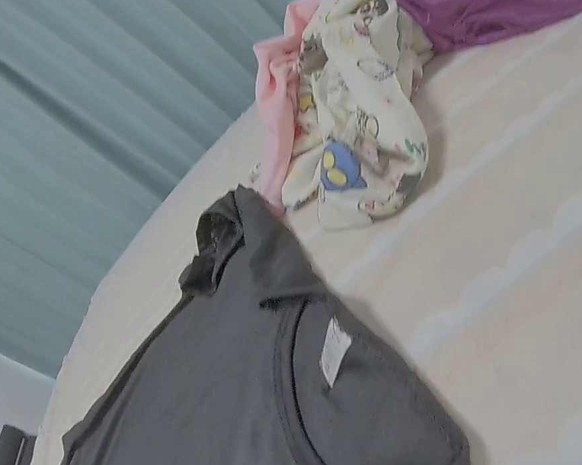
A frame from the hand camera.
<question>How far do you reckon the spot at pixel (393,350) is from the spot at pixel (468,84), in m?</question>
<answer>0.246 meters</answer>
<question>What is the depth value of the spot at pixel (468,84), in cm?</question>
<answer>27.3 centimeters</answer>
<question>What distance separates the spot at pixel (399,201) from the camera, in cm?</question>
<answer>21.4 centimeters</answer>
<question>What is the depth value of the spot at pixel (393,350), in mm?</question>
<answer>148 millimeters</answer>
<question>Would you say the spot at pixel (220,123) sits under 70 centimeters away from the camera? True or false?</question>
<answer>false</answer>
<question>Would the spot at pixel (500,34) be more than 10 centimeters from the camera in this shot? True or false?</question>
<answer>true</answer>
